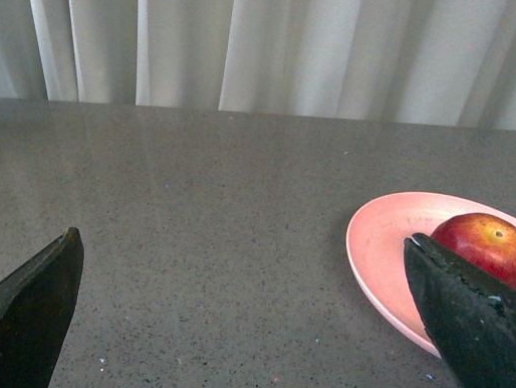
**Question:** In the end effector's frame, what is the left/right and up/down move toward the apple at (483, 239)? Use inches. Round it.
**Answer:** Shift 9 in right and 6 in down.

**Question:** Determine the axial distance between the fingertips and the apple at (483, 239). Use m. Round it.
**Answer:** 0.19 m in the pointing direction.

